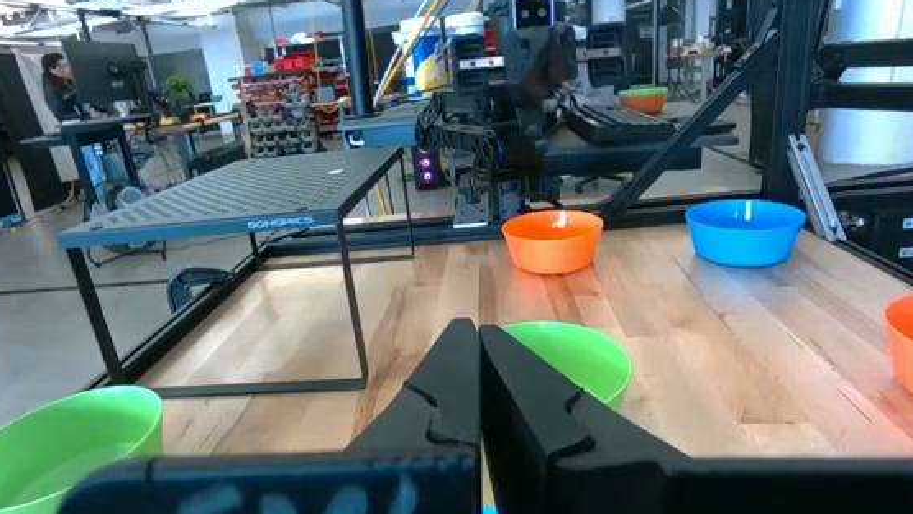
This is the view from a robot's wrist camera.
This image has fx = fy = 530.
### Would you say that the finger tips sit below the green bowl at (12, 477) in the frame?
No.

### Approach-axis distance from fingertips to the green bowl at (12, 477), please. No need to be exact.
It's 13 cm.

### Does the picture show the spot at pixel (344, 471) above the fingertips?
No.

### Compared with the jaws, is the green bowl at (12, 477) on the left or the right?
Hmm, left.

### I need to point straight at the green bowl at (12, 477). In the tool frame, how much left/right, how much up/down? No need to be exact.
Move the gripper 24 cm to the left and 16 cm down.

